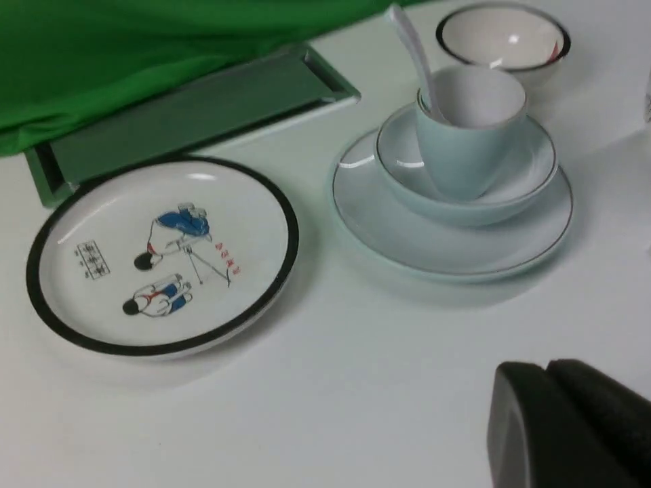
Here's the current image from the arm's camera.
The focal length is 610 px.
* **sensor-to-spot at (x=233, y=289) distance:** 16.5 inches
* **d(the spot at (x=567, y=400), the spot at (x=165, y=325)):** 13.1 inches
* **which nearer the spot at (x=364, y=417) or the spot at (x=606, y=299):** the spot at (x=364, y=417)
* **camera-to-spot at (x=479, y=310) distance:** 16.3 inches
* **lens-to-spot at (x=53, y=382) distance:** 14.9 inches
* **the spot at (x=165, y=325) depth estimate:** 15.7 inches
